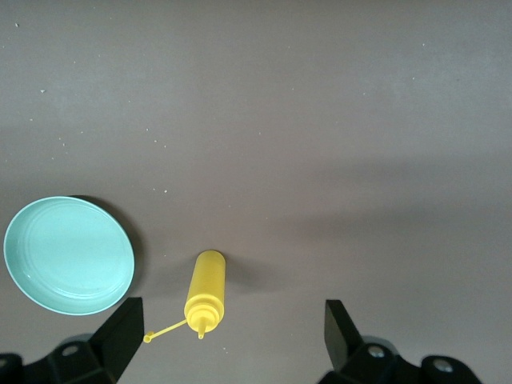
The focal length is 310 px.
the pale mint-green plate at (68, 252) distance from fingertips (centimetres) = 44.5
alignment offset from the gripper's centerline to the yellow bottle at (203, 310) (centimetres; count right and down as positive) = -5.0, 9.5
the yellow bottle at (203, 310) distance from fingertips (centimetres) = 21.0
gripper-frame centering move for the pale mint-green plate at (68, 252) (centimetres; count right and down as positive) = -29.2, 7.4
